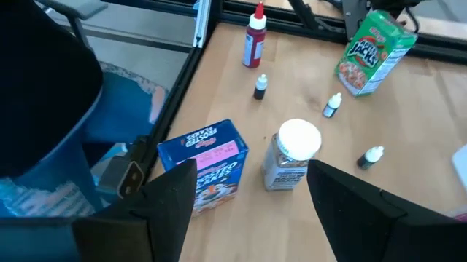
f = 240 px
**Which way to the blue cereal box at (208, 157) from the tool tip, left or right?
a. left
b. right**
a

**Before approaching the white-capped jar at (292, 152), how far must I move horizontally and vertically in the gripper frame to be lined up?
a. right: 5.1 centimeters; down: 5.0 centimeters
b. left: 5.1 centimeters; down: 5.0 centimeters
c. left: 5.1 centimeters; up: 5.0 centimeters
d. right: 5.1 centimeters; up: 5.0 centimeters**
a

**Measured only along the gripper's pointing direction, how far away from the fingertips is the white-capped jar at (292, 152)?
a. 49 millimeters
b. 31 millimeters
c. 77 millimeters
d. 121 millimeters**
d

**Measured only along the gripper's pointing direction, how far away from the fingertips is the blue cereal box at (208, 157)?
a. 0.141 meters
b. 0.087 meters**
b

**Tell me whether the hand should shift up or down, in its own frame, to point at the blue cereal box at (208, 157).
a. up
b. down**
b

